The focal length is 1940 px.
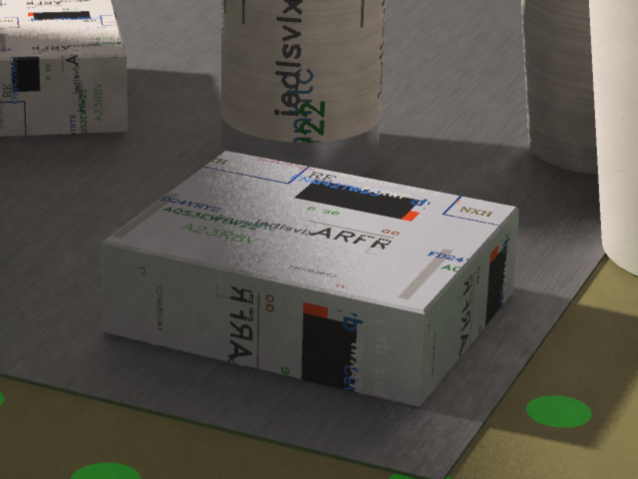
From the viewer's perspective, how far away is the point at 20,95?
0.66 metres

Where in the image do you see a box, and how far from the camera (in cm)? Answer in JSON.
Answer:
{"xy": [312, 274], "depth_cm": 50.3}

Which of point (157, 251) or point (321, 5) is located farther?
point (321, 5)

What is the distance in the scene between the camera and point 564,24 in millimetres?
624

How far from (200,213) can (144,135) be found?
135 mm

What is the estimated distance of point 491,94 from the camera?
713 mm

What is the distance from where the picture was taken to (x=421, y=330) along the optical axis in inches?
19.20

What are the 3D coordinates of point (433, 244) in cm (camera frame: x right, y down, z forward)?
(3.1, 0.1, 52.2)

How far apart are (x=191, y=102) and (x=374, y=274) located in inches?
8.29

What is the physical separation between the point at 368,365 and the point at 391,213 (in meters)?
0.06

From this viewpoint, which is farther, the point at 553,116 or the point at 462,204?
the point at 553,116

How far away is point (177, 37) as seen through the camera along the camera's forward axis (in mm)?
763

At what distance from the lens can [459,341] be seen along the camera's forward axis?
51.8 cm

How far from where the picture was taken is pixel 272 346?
508 millimetres

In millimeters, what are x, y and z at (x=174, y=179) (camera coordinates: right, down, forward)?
(-47, -20, 631)

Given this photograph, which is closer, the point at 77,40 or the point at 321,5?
the point at 321,5

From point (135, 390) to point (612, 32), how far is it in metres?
0.17

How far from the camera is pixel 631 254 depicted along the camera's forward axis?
1.877 feet
